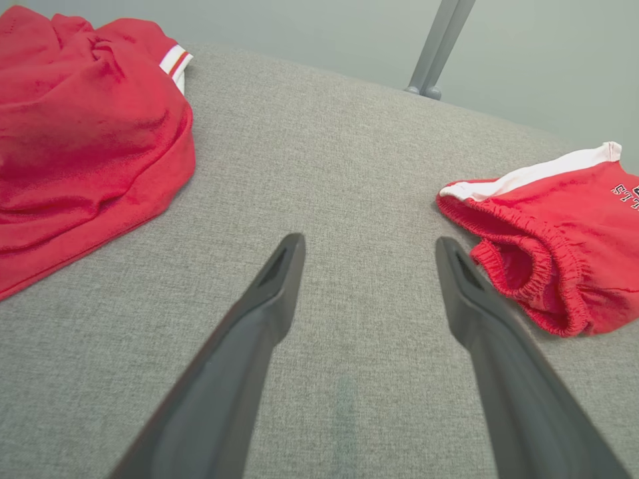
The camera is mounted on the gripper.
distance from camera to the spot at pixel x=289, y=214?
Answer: 0.226 m
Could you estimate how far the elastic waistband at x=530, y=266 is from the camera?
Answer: 0.193 m
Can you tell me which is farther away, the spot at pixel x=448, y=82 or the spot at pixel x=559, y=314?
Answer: the spot at pixel x=448, y=82
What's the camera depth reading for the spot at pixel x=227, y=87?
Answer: 0.304 m
